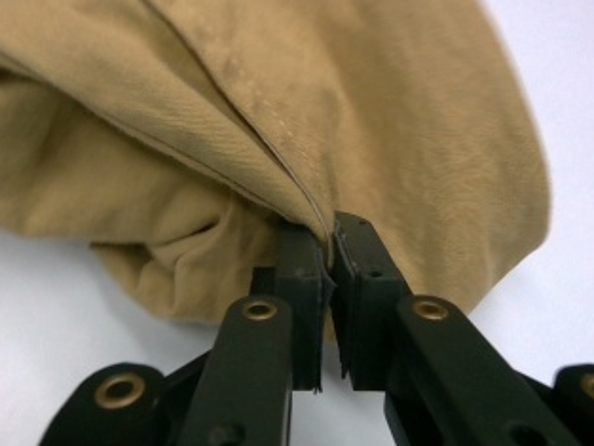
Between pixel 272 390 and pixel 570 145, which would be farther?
pixel 570 145

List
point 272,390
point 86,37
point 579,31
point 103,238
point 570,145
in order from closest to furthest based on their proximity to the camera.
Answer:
point 272,390 → point 86,37 → point 103,238 → point 570,145 → point 579,31

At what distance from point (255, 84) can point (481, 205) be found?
5.9cm

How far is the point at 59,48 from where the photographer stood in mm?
75

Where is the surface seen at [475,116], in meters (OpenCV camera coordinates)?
(0.041, -0.025, 0.097)

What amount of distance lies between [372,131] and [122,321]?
8.7 centimetres

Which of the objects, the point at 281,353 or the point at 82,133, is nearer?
the point at 281,353

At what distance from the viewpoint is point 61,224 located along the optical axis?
92 mm

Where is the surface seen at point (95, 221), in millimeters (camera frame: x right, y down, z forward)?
(-46, 0, 94)

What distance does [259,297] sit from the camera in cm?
7.3

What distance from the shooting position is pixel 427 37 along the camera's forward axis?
101mm

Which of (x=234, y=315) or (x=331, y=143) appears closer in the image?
(x=234, y=315)

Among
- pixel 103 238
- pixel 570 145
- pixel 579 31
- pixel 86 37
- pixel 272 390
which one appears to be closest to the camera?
pixel 272 390

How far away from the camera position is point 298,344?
3.01 inches

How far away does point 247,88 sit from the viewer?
0.088 metres

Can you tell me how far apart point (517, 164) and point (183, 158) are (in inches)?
2.95

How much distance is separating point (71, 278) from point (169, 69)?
7.1 cm

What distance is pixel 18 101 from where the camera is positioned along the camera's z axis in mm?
85

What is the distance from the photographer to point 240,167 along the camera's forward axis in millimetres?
84

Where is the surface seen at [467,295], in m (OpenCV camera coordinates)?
(0.045, 0.019, 0.109)

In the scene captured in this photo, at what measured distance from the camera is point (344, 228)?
3.63 inches

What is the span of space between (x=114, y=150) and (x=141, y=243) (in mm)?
23

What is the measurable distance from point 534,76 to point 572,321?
0.425 ft
